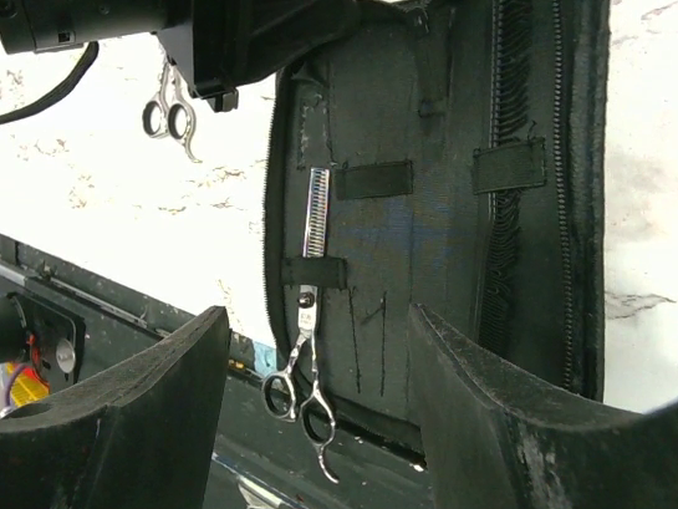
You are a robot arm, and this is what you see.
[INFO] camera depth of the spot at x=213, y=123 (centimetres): 31.3
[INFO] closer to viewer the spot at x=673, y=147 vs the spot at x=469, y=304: spot at x=673, y=147
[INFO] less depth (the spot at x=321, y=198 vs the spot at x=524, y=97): spot at x=524, y=97
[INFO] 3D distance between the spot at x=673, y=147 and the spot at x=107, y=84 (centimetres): 37.1
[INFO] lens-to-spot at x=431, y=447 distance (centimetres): 11.2
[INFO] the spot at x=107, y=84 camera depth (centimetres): 37.2
